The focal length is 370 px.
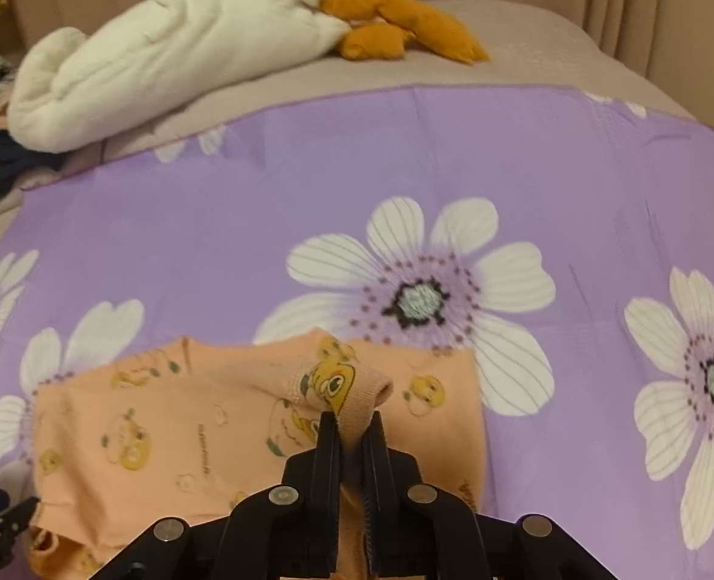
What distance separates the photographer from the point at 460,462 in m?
0.197

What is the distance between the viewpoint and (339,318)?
0.929ft

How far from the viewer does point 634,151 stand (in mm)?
350

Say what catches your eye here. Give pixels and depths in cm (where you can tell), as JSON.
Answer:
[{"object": "beige cover", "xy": [520, 39], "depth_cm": 61.2}, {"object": "rolled white blanket", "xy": [156, 63], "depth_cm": 37.0}, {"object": "dark garment", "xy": [11, 166]}]

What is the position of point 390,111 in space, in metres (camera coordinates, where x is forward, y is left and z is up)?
(0.396, -0.039, 0.207)

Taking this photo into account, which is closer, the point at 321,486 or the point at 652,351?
the point at 321,486

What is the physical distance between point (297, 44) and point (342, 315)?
17.15 inches

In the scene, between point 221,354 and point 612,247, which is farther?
point 612,247

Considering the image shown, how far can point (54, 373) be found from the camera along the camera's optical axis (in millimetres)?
266

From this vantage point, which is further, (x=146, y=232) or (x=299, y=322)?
(x=146, y=232)

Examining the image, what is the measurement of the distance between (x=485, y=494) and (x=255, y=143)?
43.2cm

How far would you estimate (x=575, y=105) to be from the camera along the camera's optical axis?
1.201 feet

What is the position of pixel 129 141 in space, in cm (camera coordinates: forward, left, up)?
(45.8, 33.7, 23.3)

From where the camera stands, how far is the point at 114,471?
0.206 m

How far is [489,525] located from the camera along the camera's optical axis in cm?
6.2

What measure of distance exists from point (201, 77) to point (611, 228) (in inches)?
20.83

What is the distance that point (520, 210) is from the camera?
342 mm

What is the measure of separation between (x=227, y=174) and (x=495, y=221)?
30.6cm
